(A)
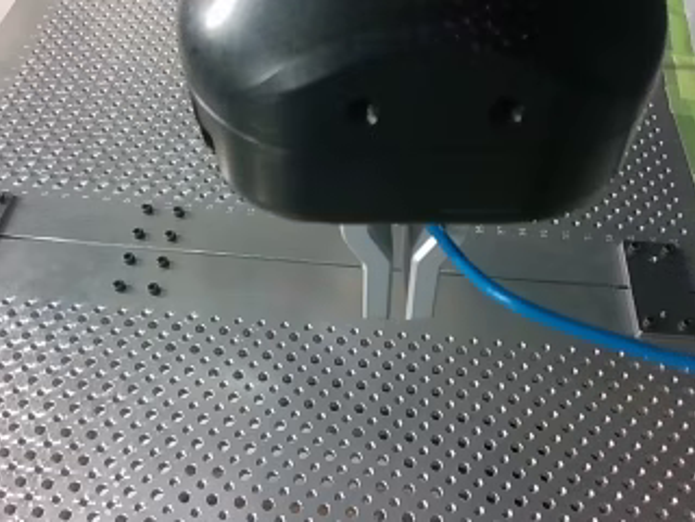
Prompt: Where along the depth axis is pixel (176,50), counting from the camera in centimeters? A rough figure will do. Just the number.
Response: 78

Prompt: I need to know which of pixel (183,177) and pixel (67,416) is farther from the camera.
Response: pixel (183,177)

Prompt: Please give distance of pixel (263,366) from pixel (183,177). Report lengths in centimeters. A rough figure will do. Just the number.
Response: 23

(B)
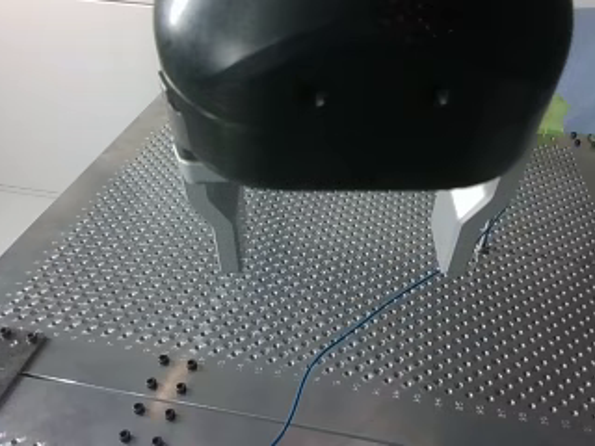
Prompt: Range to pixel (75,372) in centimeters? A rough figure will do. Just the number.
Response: 56

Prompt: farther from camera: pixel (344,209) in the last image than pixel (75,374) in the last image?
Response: yes

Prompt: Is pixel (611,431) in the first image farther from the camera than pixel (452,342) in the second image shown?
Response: no

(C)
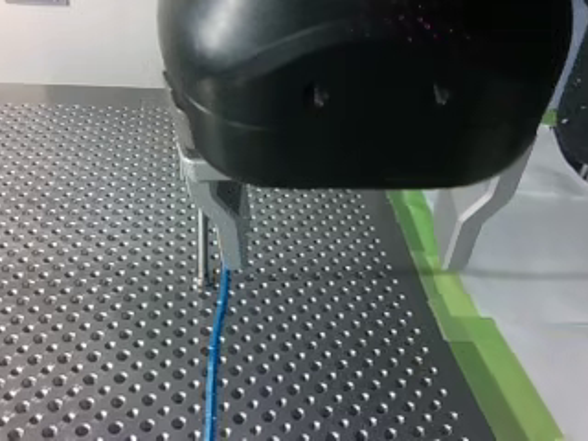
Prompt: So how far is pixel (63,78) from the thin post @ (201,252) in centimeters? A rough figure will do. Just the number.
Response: 47

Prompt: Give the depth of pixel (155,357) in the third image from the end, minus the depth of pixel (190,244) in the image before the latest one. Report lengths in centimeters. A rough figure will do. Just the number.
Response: -20

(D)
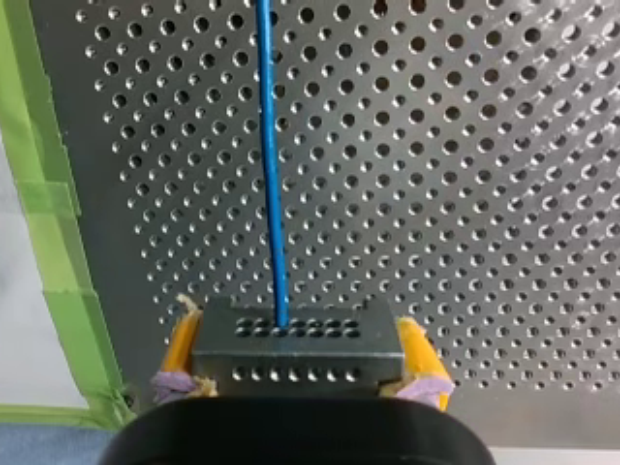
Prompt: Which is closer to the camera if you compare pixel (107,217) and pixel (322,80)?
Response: pixel (322,80)

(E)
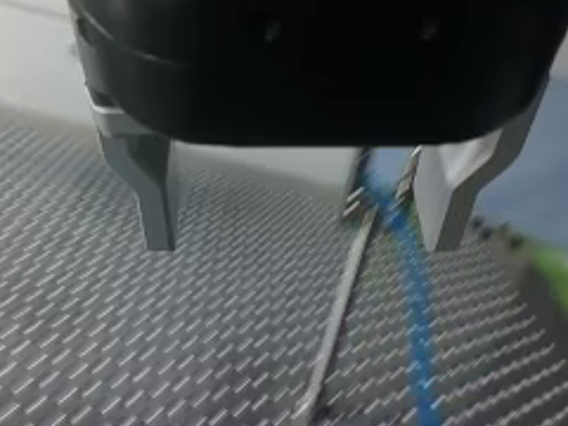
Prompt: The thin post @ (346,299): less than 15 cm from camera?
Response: no

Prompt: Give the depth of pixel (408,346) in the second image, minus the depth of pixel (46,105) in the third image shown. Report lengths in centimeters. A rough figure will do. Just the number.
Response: -11

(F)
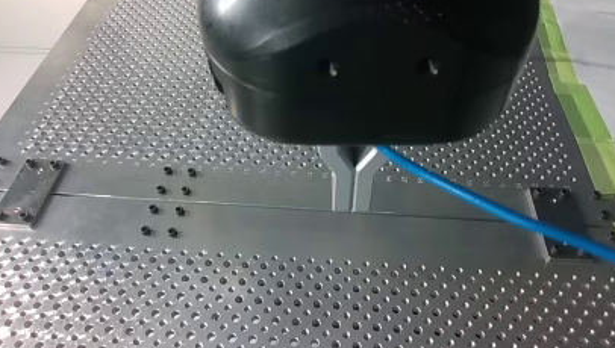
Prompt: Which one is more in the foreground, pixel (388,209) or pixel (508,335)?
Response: pixel (508,335)

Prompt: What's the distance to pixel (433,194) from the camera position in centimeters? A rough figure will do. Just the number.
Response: 56

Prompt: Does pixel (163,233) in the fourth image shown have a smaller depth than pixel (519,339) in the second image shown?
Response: yes

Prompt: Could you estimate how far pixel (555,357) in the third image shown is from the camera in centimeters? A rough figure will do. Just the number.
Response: 45

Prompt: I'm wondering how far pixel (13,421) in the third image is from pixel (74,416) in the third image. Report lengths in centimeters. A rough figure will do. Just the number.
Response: 4

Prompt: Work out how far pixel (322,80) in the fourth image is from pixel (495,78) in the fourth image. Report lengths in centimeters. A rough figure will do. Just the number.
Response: 10

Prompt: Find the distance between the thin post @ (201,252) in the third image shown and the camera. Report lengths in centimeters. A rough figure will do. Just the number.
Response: 46

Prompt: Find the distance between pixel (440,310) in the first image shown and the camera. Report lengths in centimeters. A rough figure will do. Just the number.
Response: 57

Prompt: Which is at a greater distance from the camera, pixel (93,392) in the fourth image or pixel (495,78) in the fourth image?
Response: pixel (93,392) in the fourth image

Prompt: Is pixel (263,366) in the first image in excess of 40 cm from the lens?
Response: yes

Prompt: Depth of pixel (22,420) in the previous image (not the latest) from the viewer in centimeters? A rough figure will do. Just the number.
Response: 30

